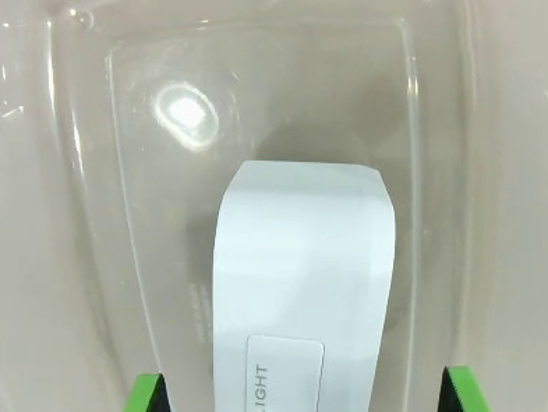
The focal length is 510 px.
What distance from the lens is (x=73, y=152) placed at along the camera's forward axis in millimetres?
196

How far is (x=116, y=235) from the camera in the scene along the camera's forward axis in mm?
207

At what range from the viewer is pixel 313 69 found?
0.181m

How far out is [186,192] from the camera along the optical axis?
199 mm

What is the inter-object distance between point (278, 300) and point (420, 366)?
0.389ft

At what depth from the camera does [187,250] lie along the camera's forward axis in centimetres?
20.7

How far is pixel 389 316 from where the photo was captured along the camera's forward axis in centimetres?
21.0

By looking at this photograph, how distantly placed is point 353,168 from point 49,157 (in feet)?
0.408

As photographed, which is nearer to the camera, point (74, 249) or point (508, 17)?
point (508, 17)

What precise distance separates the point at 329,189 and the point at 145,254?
0.102m

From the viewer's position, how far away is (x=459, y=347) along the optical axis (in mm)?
212

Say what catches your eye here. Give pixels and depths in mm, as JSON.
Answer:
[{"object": "unwrapped clock", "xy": [297, 362], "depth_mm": 137}]

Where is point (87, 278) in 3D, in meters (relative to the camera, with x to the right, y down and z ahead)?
(-0.083, 0.031, 0.214)

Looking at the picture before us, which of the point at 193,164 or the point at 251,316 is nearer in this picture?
the point at 251,316

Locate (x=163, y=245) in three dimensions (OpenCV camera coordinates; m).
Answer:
(-0.046, 0.016, 0.207)

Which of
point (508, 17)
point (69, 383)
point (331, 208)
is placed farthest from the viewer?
point (69, 383)

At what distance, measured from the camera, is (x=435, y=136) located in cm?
18.5

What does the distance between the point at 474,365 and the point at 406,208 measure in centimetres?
8.1
